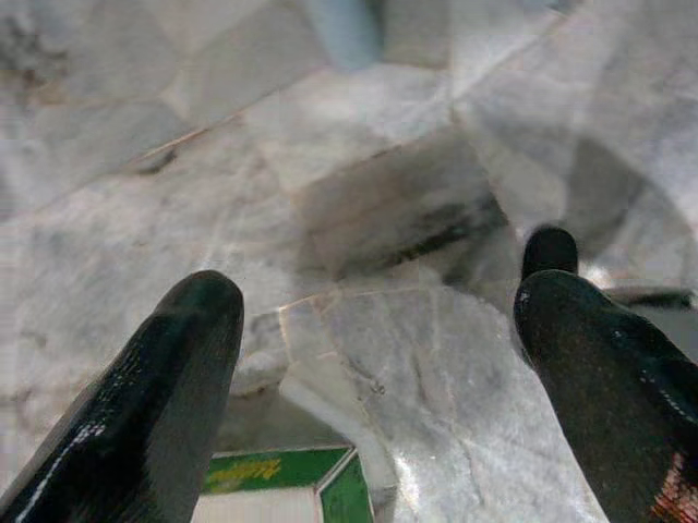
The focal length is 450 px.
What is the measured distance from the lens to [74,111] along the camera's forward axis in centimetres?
83.5

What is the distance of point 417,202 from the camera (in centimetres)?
64.0

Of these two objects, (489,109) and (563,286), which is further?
(489,109)

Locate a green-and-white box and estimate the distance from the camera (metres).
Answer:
(289,485), 0.515 metres

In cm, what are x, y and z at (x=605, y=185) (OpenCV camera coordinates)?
(33.4, -10.2, 58.5)

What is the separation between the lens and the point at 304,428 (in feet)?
2.204

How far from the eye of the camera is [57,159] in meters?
0.843

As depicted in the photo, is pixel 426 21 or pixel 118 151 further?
pixel 118 151

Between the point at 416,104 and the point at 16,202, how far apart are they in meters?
0.799

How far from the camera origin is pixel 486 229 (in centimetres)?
61.8

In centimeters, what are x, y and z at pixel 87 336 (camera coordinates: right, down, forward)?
(-49.2, 13.7, 81.5)

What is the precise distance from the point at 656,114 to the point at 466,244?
29.2 centimetres

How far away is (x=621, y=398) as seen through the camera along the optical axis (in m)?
0.068

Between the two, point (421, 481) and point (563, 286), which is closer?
point (563, 286)

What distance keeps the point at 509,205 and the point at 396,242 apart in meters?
0.165

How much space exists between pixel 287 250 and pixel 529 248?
352 millimetres

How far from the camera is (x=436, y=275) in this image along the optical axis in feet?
2.074

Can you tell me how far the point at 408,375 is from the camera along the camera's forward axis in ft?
2.089
